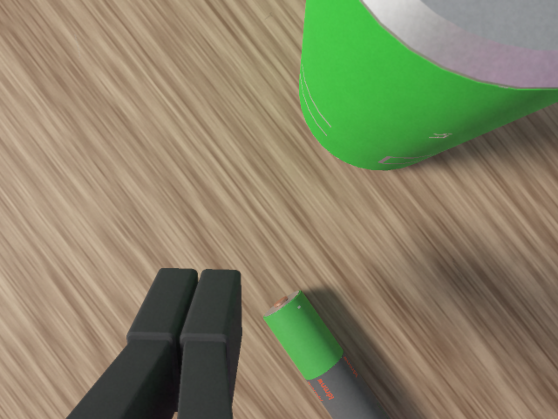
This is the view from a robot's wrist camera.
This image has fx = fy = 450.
Between the can at <422, 73> and the battery at <322, 360>, the lens is nearest to the can.
The estimated distance from the can at <422, 73> to the battery at <322, 360> is 12.1 cm.
The distance of pixel <116, 353> from pixel <484, 169> is about 16.9 cm.
Pixel <223, 221> lies at roughly 18.5 cm from the camera.
